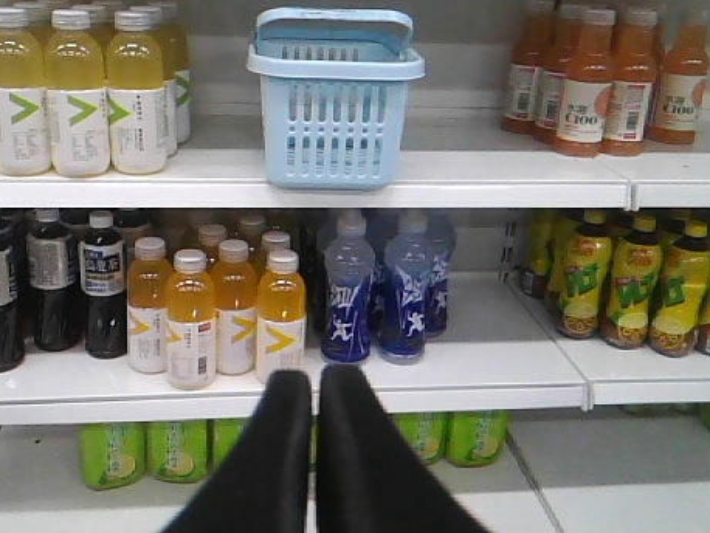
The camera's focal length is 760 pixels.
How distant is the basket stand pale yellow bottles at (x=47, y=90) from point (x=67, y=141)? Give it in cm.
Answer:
6.0 centimetres
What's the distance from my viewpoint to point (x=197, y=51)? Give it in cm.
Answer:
116.6 centimetres
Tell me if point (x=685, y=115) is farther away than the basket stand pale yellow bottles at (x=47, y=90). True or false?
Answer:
true
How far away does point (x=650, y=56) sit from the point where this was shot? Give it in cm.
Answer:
106.1 centimetres
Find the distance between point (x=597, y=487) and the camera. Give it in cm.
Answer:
128.7 centimetres
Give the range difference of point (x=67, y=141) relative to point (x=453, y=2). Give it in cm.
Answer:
-35.5 centimetres
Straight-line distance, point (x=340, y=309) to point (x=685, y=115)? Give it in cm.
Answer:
59.2 centimetres
